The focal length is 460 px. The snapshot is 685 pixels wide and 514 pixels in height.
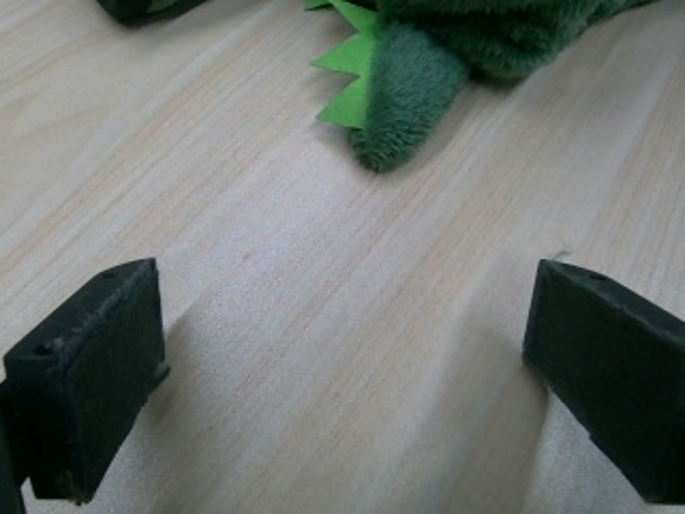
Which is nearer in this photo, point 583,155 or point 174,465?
point 174,465

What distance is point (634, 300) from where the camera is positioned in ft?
0.24

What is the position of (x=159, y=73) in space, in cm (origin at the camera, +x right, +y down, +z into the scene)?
(-5.7, -5.7, 14.0)

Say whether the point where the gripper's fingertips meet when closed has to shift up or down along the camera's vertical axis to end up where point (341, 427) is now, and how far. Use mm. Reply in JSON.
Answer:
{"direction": "down", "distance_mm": 29}

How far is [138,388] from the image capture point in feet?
0.24

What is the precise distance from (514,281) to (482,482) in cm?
4.6

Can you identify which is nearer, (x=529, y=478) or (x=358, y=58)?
(x=529, y=478)

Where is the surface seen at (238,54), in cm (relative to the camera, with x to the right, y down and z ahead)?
(-3.4, -6.5, 14.6)

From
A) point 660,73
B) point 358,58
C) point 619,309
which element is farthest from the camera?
point 660,73

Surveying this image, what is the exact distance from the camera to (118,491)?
0.283 feet

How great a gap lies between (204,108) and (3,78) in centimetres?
6.6

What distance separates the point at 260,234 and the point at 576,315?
0.233 feet

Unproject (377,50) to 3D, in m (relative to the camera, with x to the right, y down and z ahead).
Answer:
(0.010, -0.058, 0.131)

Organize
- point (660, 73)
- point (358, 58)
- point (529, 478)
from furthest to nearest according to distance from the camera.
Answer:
point (660, 73) → point (358, 58) → point (529, 478)

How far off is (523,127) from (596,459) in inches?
3.50

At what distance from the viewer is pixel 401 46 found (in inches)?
5.13

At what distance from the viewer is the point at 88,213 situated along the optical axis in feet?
0.38

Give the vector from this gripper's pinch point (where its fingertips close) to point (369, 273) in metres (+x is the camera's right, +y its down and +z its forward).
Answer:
(0.006, -0.003, 0.000)

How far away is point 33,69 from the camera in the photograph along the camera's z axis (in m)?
0.14

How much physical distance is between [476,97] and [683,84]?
6.6 centimetres

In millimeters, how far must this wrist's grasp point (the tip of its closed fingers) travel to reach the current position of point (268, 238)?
22

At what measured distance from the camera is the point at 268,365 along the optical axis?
0.10 meters

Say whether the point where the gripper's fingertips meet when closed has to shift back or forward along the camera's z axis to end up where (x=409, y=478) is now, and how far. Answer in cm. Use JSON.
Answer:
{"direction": "back", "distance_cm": 2.1}

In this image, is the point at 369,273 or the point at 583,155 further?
the point at 583,155

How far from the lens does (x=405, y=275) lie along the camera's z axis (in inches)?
4.46

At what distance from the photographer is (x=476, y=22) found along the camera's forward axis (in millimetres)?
134

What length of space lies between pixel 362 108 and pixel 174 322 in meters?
0.07
